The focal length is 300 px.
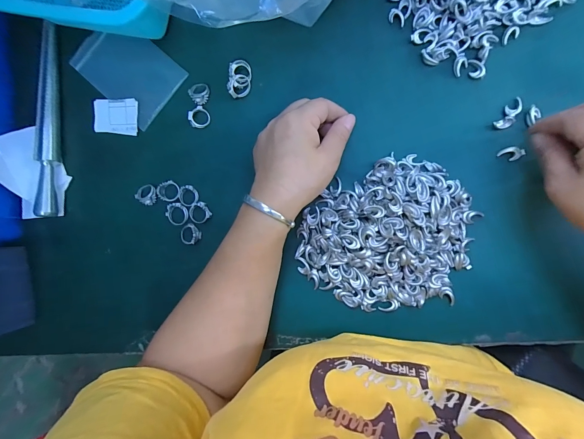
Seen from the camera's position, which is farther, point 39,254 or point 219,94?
point 39,254

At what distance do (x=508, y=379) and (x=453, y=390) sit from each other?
0.136 feet

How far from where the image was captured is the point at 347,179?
29.8cm

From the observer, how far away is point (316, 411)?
0.554ft

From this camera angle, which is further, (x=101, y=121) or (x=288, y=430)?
(x=101, y=121)

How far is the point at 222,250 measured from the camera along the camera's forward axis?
259mm

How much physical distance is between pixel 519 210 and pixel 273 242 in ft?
0.766

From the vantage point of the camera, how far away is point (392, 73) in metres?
0.293

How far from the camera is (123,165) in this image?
32.9cm

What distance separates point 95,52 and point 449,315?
46.2 centimetres

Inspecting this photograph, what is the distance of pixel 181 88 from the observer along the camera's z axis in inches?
12.53

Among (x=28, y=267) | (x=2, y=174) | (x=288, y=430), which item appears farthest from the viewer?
(x=28, y=267)

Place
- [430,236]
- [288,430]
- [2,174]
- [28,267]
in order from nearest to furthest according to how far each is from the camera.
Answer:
[288,430] → [430,236] → [2,174] → [28,267]

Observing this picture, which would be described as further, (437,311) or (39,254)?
(39,254)

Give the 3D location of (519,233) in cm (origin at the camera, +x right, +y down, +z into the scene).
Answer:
(21.6, 1.3, 28.3)

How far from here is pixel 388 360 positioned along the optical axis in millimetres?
210

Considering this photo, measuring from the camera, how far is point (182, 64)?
1.048ft

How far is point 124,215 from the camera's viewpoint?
1.077 feet

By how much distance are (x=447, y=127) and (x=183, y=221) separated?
28.3cm

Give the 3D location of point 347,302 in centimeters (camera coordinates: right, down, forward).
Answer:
(5.4, 8.1, 29.1)

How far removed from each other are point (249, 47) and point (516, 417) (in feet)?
1.198

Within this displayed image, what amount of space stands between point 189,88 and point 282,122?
13.6 centimetres

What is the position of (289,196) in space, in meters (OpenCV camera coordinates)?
(-0.002, -0.018, 0.239)
